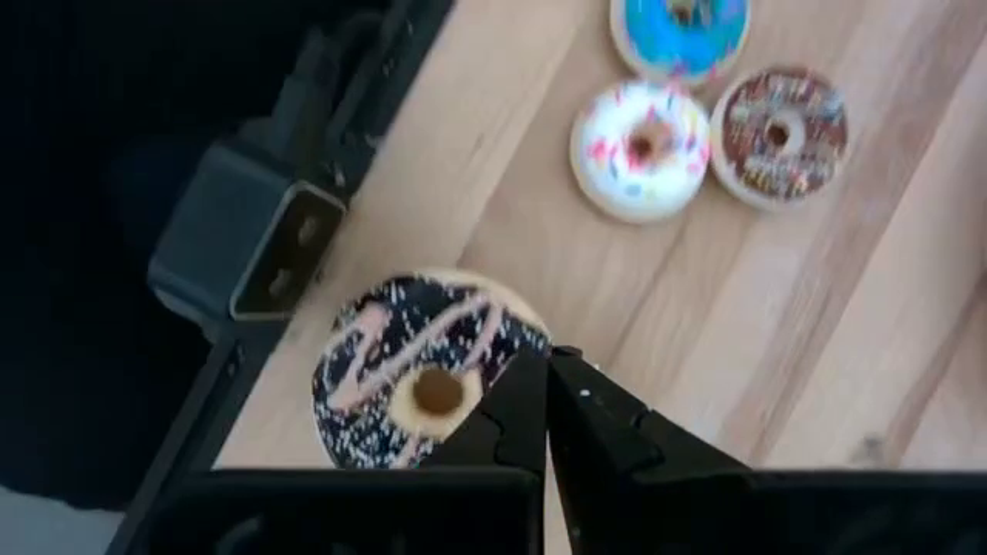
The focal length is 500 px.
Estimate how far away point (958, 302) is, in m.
0.19
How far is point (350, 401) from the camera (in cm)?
14.9
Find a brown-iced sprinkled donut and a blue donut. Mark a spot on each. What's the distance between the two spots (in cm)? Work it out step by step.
Brown-iced sprinkled donut: at (429, 336), depth ~ 15.1 cm
Blue donut: at (680, 51), depth ~ 16.6 cm
Offset across the image ~ 12.5 cm
Depth offset = 16.6 - 15.1 = 1.5 cm
Straight-line distance = sqrt(offset across the image**2 + depth offset**2) = sqrt(12.5**2 + 1.5**2) = 12.6 cm
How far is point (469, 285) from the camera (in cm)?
15.5
